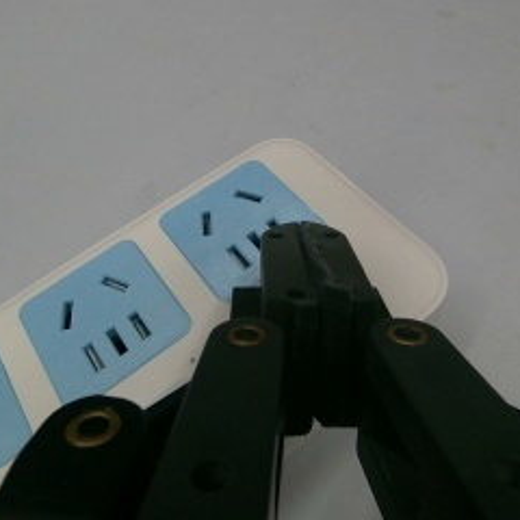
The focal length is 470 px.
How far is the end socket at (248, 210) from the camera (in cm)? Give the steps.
Physical span ≈ 3.5 cm
Endpoints: (193, 267), (280, 179)
Apparent span = sqrt((280 - 193)^2 + (267 - 179)^2) = 124 px
Depth = focal length * physical span / apparent span = 470 * 3.5 / 124 = 13.3 cm
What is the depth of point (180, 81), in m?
0.199
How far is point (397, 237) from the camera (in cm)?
11.9
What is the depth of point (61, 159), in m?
0.184
